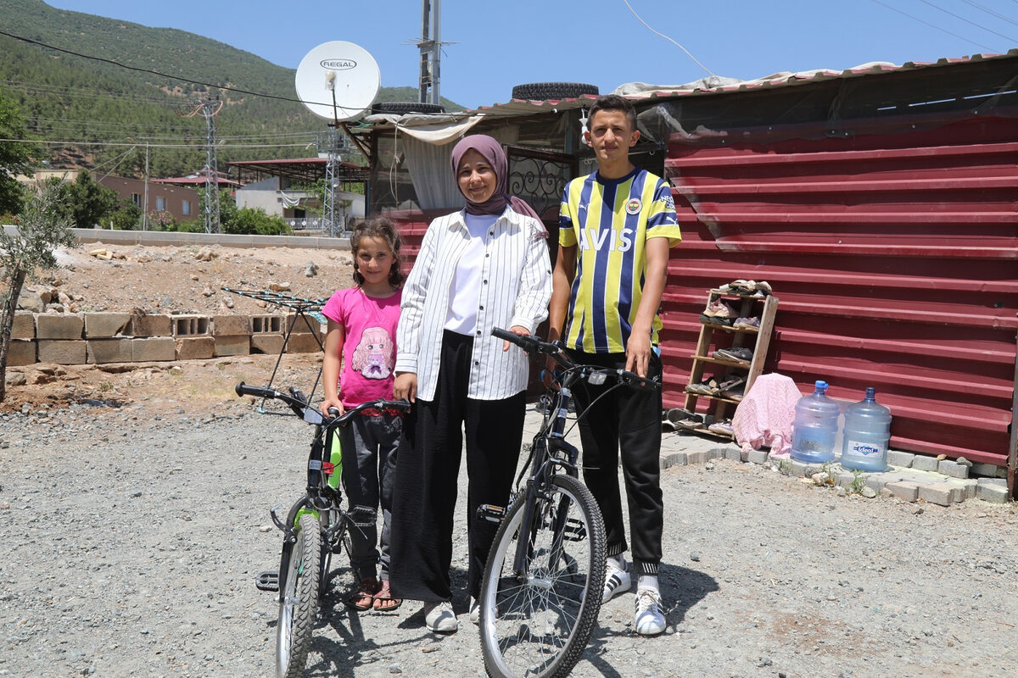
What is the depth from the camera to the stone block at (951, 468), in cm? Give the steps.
Opposite edges: (937, 465), (969, 473)
Real span parallel to the image plane ≈ 22.5 cm
Span in the image = √((969 - 937)² + (473 - 465)²) = 33 px
Focal length ≈ 820 px
Depth = focal length · real span / span in the image = 820 · 22.5 / 33 = 559.1 cm
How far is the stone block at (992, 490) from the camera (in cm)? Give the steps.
Opposite edges: (976, 492), (1008, 491)
Real span parallel to the image plane ≈ 21.3 cm
Span in the image = √((1008 - 976)² + (492 - 491)²) = 32 px
Depth = focal length · real span / span in the image = 820 · 21.3 / 32 = 545.8 cm
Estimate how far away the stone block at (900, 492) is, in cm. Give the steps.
Opposite edges: (885, 487), (918, 493)
Real span parallel to the image plane ≈ 22.2 cm
Span in the image = √((918 - 885)² + (493 - 487)²) = 34 px
Depth = focal length · real span / span in the image = 820 · 22.2 / 34 = 535.4 cm
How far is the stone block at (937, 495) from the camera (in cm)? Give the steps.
Opposite edges: (918, 489), (953, 498)
Real span parallel to the image plane ≈ 23.1 cm
Span in the image = √((953 - 918)² + (498 - 489)²) = 36 px
Depth = focal length · real span / span in the image = 820 · 23.1 / 36 = 526.2 cm
